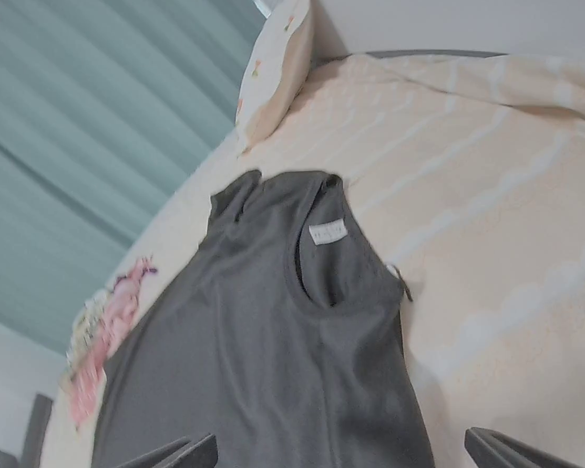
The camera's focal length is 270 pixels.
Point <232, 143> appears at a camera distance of 96.8 centimetres.
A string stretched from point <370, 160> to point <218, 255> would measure 22.6 centimetres.
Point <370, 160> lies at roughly 29.8 centimetres from the camera.
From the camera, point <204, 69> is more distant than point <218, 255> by 106.4 centimetres.
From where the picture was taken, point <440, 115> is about 27.0 centimetres away.
